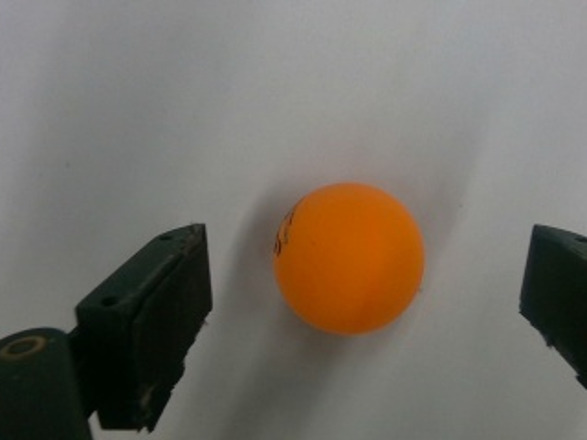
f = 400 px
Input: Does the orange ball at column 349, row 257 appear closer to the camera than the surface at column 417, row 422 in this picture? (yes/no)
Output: Yes.
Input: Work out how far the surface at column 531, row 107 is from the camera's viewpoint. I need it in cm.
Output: 12.8 cm.
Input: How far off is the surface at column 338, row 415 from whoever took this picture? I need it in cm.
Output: 14.2 cm.
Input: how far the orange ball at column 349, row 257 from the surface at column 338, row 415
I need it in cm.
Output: 7.7 cm.
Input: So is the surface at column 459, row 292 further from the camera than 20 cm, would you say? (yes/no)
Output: No.
